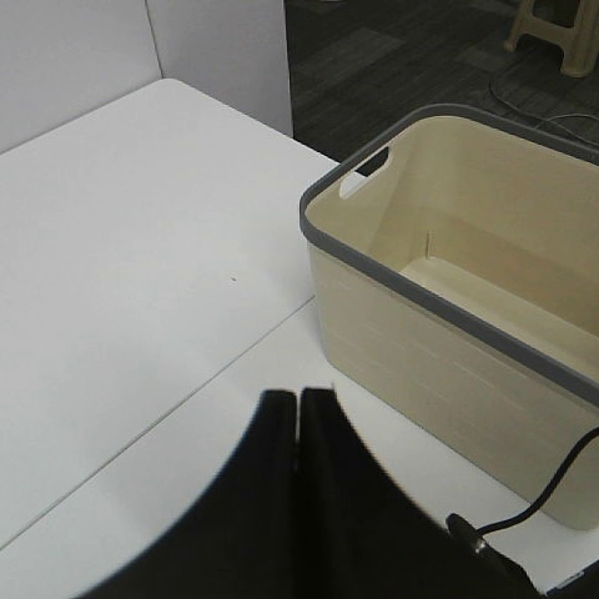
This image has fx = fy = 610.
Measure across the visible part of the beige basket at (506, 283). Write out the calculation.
Real size: about 30.6 cm
Opposite edges: (451, 445), (557, 139)
Size in pixels = sqrt((557 - 451)^2 + (445 - 139)^2) = 324 px
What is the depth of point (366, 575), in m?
0.062
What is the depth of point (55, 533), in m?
0.574
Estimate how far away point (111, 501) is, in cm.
59.2
